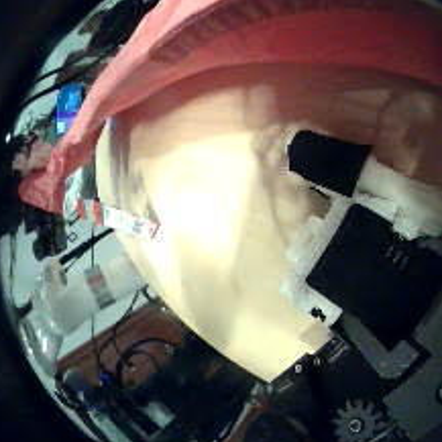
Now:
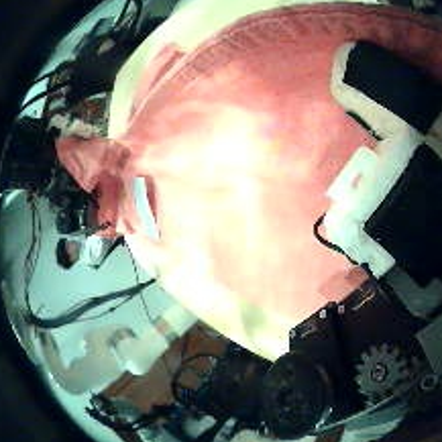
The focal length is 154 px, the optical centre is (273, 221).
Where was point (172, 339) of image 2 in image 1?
[106, 300]
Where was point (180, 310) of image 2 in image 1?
[123, 266]
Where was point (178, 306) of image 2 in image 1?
[123, 260]
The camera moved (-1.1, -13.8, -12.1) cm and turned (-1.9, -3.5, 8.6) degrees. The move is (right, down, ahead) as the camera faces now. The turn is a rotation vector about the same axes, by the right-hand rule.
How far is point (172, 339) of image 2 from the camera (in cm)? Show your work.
Same point in image 1: (106, 300)
Lens distortion: too large to triangulate
Depth ≈ 33.0 cm
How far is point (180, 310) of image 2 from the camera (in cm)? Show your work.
Same point in image 1: (123, 266)
Lens distortion: too large to triangulate
Depth ≈ 39.2 cm
